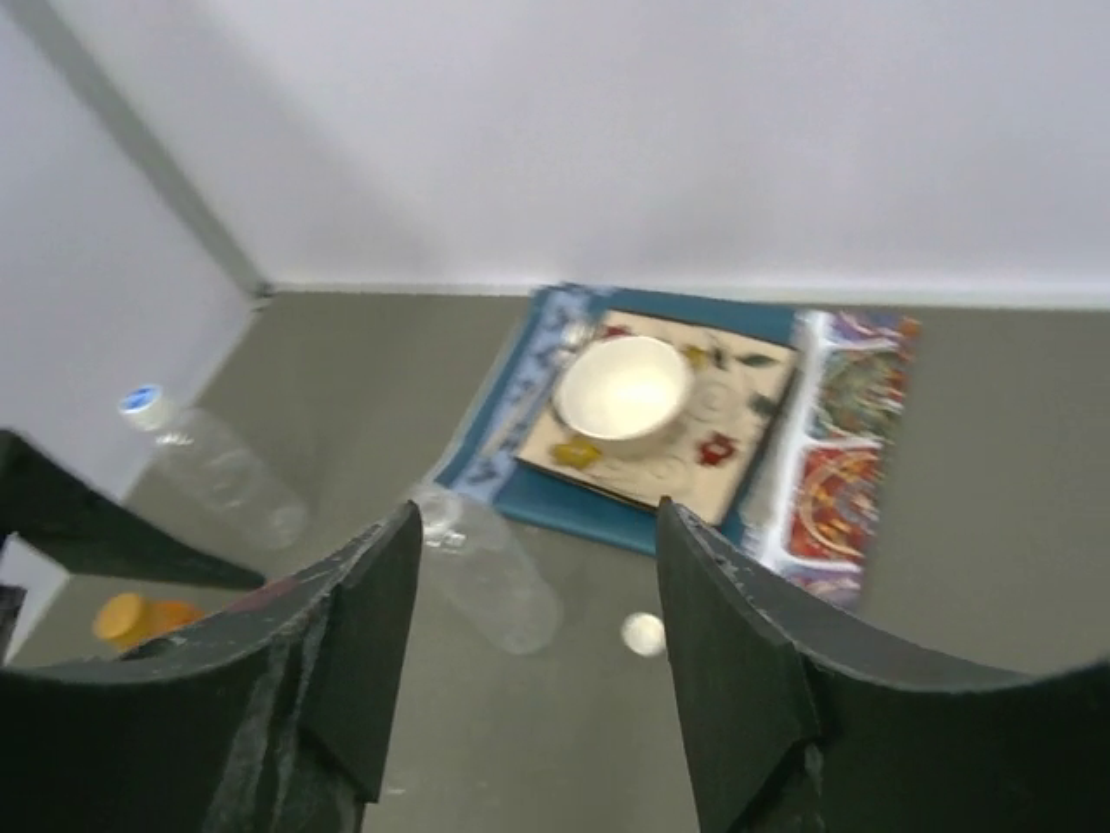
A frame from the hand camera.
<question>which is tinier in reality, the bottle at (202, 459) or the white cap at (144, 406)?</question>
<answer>The white cap.</answer>
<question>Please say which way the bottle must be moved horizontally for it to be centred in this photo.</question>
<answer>Right.</answer>
